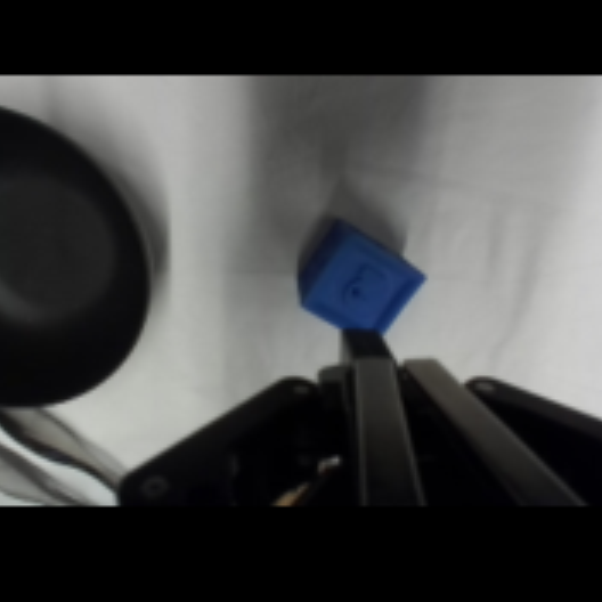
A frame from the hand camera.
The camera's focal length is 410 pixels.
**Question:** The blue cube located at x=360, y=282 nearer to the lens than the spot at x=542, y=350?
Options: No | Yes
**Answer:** Yes

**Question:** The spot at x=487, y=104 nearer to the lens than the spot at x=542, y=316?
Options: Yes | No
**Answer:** Yes

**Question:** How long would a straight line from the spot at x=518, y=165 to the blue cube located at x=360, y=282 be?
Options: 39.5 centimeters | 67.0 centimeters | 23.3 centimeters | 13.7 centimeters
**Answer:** 13.7 centimeters

